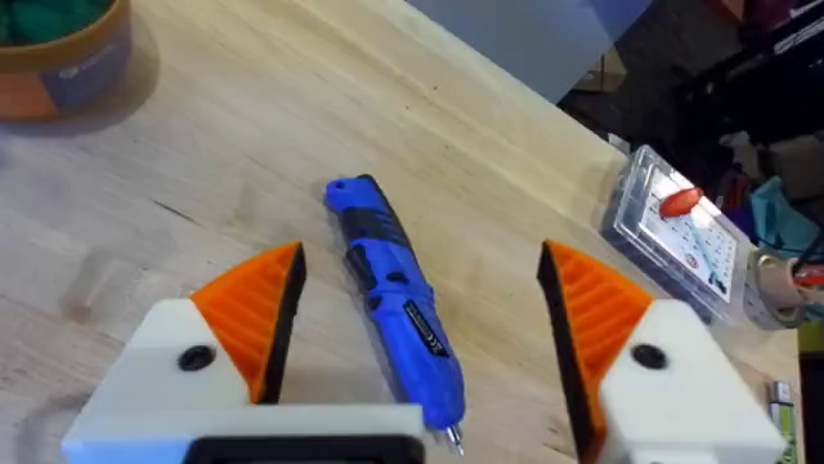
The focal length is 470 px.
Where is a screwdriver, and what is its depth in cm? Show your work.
Pixel: (392, 303)
Edges: (353, 178), (444, 432)
Size in the image = √((444 − 353)² + (432 − 178)²) = 270 px
Physical size ≈ 20.4 cm
Distance = focal length × physical size / size in the image = 470 × 20.4 / 270 = 35.5 cm
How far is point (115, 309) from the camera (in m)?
0.305
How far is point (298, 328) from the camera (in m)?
0.352
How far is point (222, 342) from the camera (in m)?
0.125
